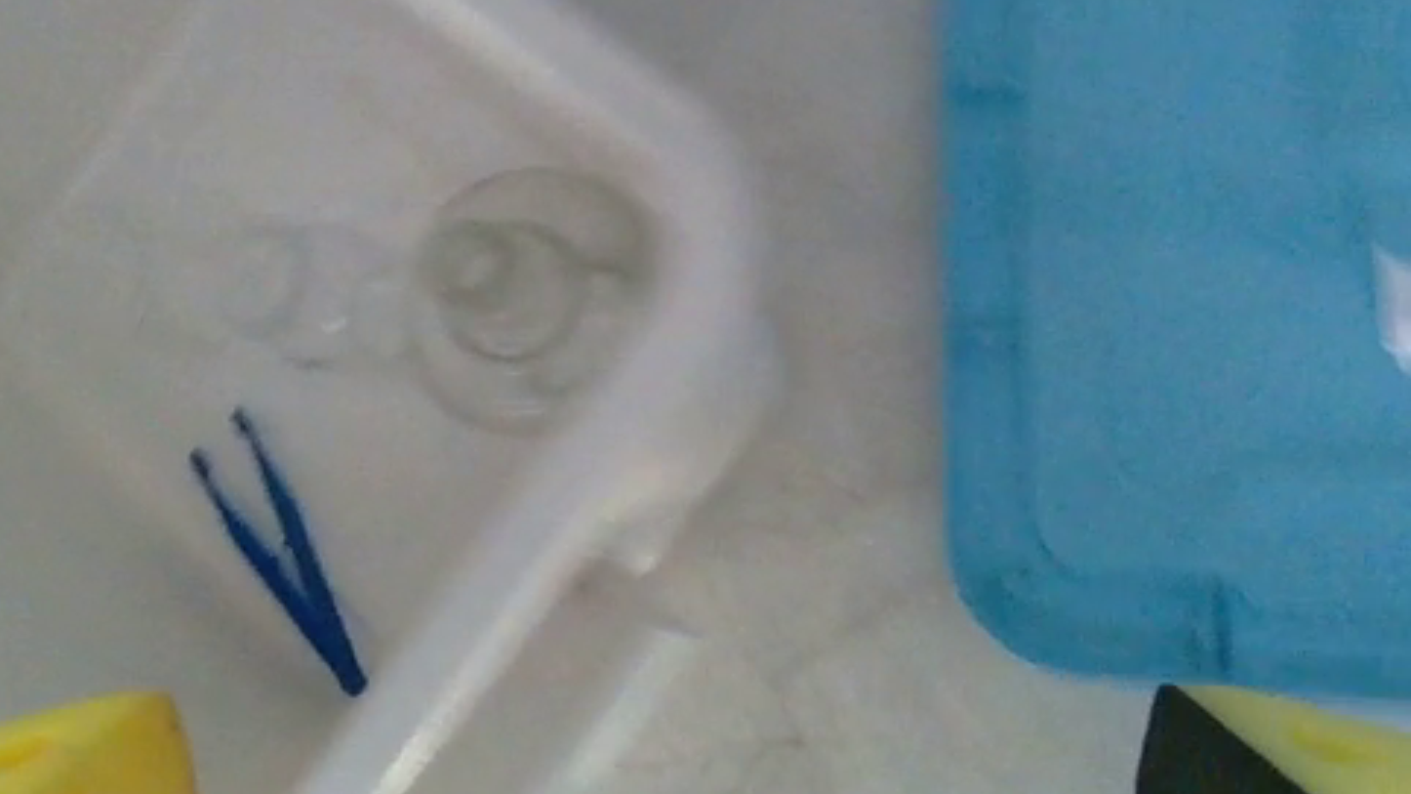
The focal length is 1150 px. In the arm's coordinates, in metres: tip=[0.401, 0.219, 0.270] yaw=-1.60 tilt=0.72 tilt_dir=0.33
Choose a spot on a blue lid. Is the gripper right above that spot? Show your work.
Blue lid: pixel (1248, 194)
Where the gripper would land: (922, 614)
Gap right in the picture ≈ 0.095 m
Gap up in the picture ≈ 0.113 m
Picture right, in the arm's axes = (cos(yaw), sin(yaw)) = (cos(-1.60), sin(-1.60)) = (-0.029, -1.000)
Picture up, in the arm's axes = (-sin(yaw), cos(yaw)) = (1.000, -0.029)
Move = gap right × picture right + gap up × picture up = 0.095 × (-0.029, -1.000) + 0.113 × (1.000, -0.029) = (0.110, -0.098) m
Goal = tip + move = (0.401, 0.219) + (0.110, -0.098) = (0.511, 0.121) m
Length of the move = √(0.110² + (-0.098)²) = 0.147 m
Lined up (within 0.02 m)? 0.147 ≥ 0.02, so no
